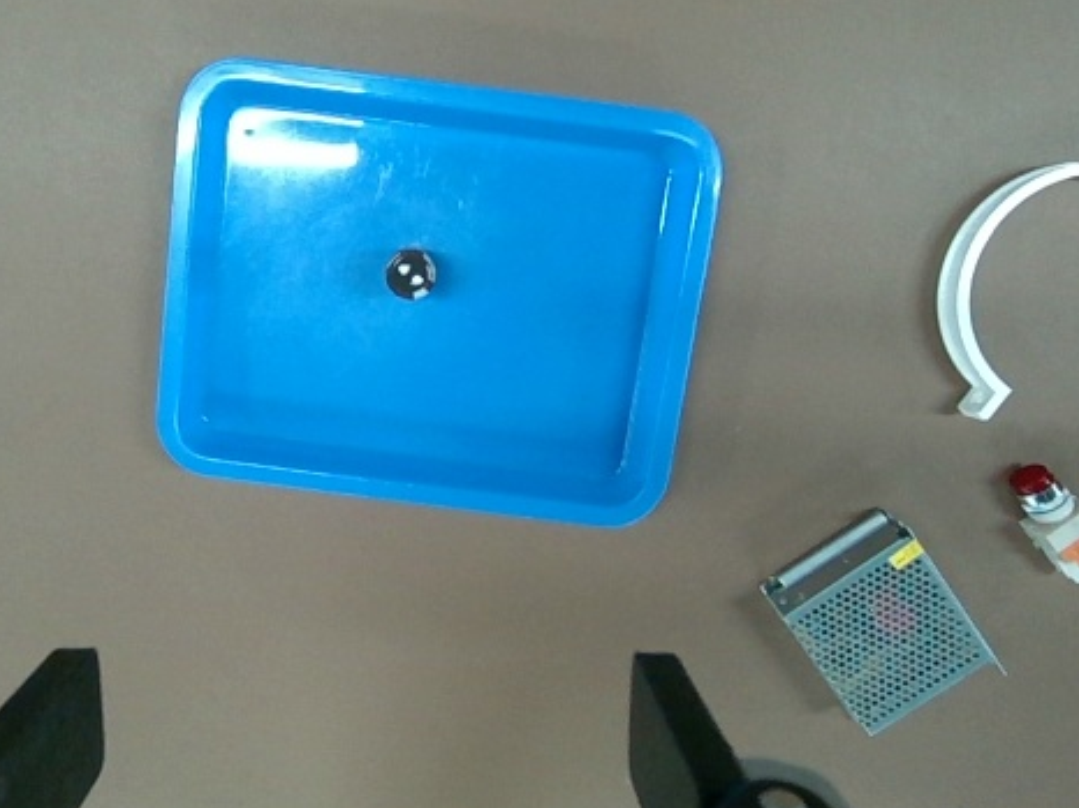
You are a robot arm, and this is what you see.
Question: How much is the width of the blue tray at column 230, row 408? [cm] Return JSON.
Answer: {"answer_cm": 33.6}

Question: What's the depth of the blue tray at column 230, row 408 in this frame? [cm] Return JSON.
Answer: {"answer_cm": 60.2}

